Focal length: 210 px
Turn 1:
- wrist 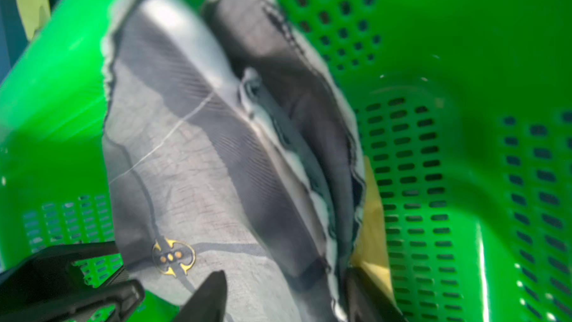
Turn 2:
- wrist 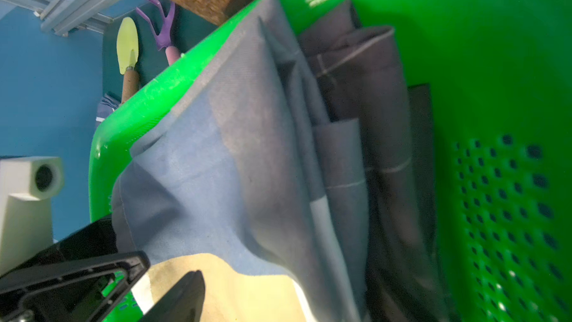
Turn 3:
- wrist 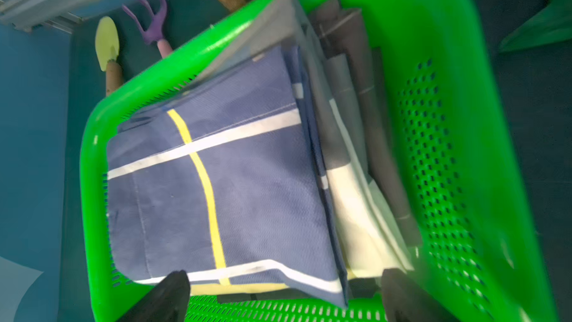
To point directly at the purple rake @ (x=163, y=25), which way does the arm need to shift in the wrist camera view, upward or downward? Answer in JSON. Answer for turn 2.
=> {"estimate": "up"}
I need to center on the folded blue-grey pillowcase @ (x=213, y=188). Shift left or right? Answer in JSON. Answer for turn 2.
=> {"estimate": "left"}
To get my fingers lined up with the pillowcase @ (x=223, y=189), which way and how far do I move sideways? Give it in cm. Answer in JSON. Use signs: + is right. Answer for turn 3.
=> {"right_cm": -4.5}
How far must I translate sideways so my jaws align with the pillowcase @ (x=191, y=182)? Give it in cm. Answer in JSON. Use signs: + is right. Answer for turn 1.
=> {"right_cm": -4.7}
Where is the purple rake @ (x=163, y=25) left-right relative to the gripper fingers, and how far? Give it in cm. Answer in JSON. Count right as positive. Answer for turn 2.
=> {"right_cm": -17.7}
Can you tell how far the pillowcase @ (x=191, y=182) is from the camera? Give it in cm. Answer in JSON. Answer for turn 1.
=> {"estimate_cm": 11.2}
